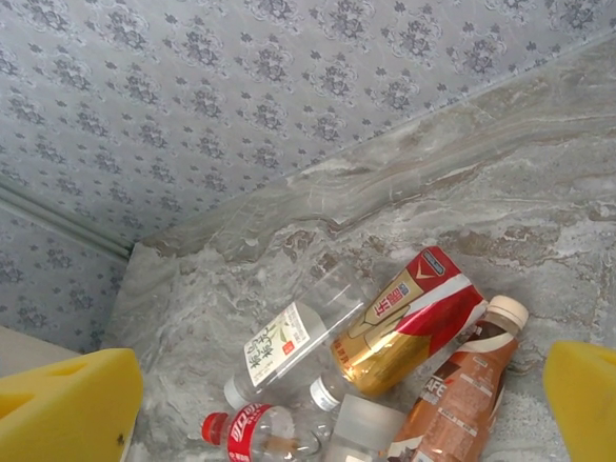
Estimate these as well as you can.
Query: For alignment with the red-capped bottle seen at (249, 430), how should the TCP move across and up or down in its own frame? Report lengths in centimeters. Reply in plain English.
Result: The alignment correction needed for the red-capped bottle seen at (249, 430) in the tool frame is 8.4 centimeters left and 27.8 centimeters down.
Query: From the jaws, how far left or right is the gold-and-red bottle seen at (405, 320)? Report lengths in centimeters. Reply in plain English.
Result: To line the gripper up with the gold-and-red bottle seen at (405, 320), it needs to move 5.7 centimeters right.
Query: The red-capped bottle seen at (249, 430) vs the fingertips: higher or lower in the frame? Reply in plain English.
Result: The red-capped bottle seen at (249, 430) is lower in the frame.
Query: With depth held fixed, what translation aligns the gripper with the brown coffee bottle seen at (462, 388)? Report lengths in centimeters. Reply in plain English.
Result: The planar move that aligns the end effector with the brown coffee bottle seen at (462, 388) is 9.3 centimeters right and 18.2 centimeters down.
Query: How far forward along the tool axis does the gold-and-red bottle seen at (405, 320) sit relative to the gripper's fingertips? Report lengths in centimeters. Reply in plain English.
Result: Ignoring sideways offset, the gold-and-red bottle seen at (405, 320) is ahead of the fingertips along the gripper's axis by 20.7 centimeters.
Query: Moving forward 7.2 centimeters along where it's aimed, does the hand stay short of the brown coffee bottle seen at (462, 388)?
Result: Yes.
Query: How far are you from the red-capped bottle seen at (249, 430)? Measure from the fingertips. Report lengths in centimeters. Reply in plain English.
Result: The distance from the fingertips to the red-capped bottle seen at (249, 430) is 34.6 centimeters.
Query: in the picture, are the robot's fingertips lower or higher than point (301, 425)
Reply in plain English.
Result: The robot's fingertips are higher in the picture.
